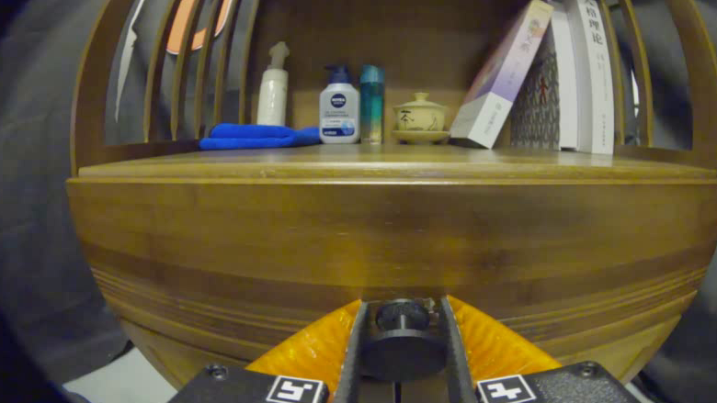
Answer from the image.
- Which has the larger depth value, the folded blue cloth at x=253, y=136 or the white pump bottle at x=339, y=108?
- the white pump bottle
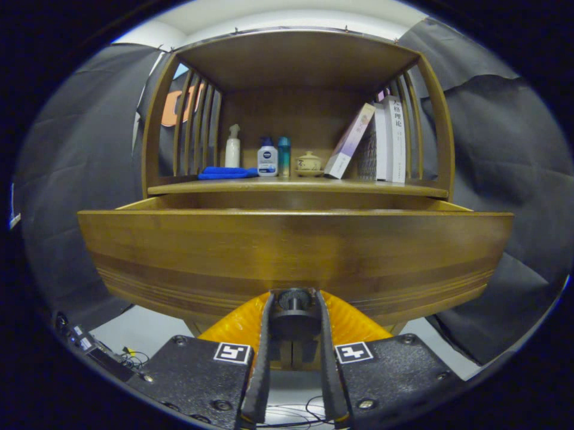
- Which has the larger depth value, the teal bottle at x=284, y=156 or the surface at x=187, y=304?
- the teal bottle at x=284, y=156
